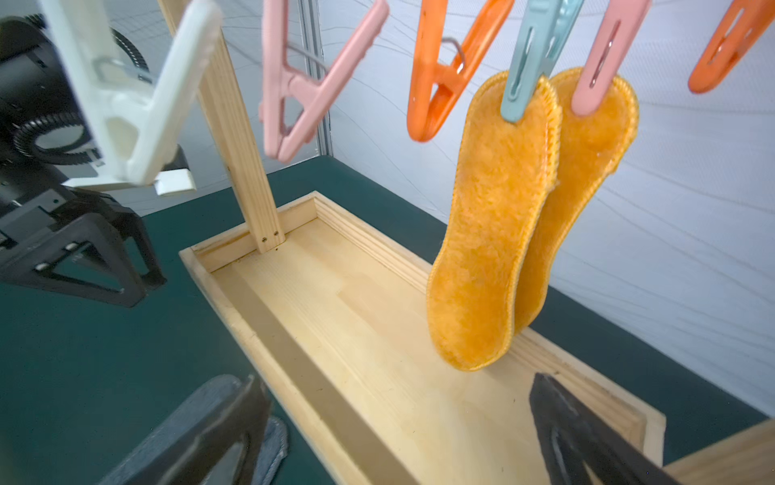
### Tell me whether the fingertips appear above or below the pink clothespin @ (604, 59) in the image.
Below.

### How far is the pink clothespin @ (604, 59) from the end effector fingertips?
15.5 centimetres.

